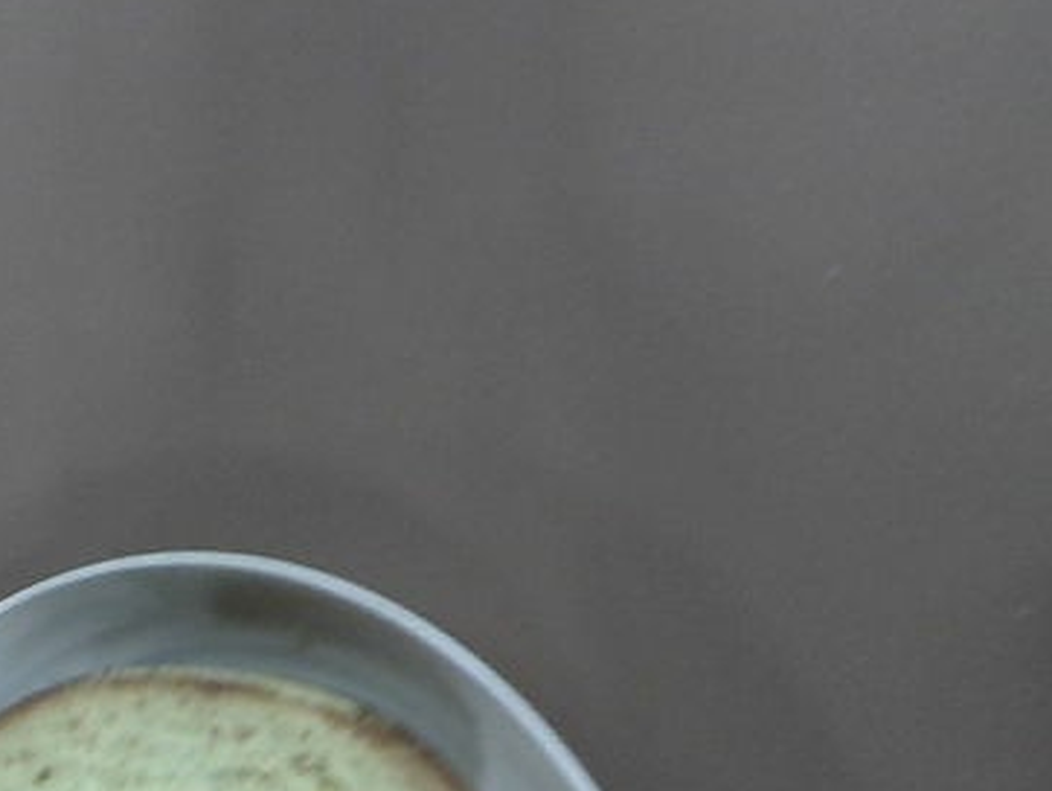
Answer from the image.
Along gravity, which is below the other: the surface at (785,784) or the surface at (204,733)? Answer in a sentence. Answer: It's the surface at (785,784).
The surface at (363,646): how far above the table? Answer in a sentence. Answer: Its height is 0.7 inches.
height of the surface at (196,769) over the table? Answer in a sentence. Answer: Its height is 1.0 inches.
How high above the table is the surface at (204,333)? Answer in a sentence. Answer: It's 0.0 inches up.
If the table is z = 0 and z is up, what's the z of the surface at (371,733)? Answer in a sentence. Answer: It's 0.7 inches up.
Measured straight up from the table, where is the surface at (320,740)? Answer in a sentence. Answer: Its height is 0.8 inches.
